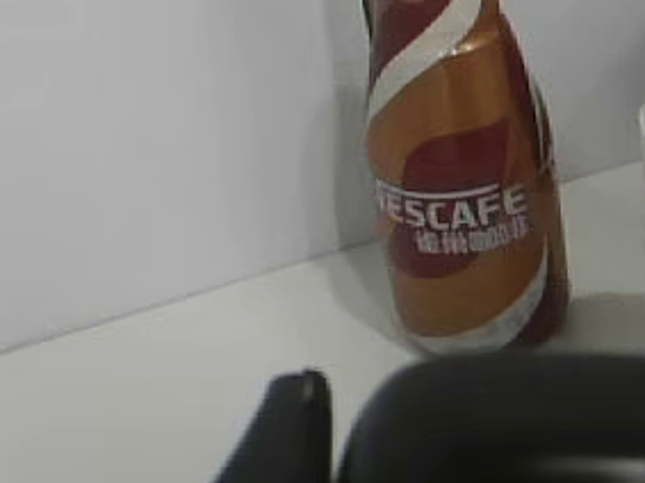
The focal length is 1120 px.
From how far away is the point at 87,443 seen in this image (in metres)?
0.36

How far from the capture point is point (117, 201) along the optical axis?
39.0 centimetres

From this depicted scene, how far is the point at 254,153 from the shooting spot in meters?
0.39

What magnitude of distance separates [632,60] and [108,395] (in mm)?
226

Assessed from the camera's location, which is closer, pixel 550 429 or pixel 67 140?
pixel 550 429

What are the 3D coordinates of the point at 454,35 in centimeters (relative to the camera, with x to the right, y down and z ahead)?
(3.6, -5.6, 30.2)

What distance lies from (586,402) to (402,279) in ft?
0.85

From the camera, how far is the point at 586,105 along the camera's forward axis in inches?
16.62

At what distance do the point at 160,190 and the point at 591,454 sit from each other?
319 mm

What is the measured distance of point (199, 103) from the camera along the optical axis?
0.38 meters

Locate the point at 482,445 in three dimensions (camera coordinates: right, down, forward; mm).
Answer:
(12, 15, 86)

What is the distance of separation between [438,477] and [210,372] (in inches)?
11.59

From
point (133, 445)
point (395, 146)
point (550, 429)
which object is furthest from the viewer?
point (133, 445)

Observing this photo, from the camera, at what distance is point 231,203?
0.40 meters

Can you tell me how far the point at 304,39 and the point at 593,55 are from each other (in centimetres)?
11.3

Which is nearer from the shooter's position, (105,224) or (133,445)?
(133,445)

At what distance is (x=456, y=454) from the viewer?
0.285 feet

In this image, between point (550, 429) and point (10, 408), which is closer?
point (550, 429)

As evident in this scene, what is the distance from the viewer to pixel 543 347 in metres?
0.36

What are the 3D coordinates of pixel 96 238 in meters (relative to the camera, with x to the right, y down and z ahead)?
(-0.079, -0.001, 0.395)

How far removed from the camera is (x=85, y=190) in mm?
385

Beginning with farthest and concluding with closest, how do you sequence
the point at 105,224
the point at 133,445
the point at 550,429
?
the point at 105,224 → the point at 133,445 → the point at 550,429

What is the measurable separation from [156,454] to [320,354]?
6.2 cm
